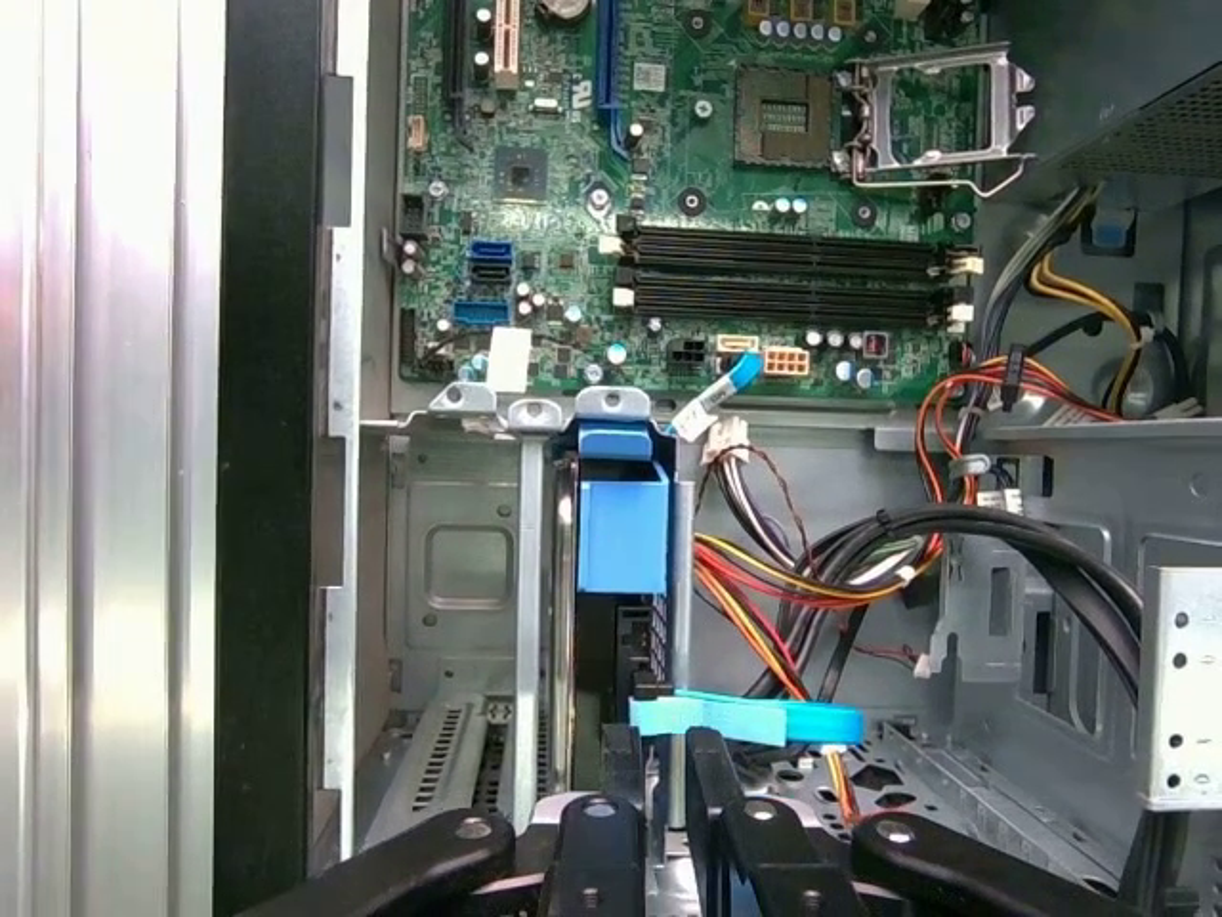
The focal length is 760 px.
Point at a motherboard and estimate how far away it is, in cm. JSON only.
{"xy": [575, 190], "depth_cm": 31.2}
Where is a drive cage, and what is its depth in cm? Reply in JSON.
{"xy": [623, 535], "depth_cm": 17.7}
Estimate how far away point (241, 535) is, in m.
0.153
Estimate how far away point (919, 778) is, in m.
0.294
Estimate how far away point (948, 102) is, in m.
0.323
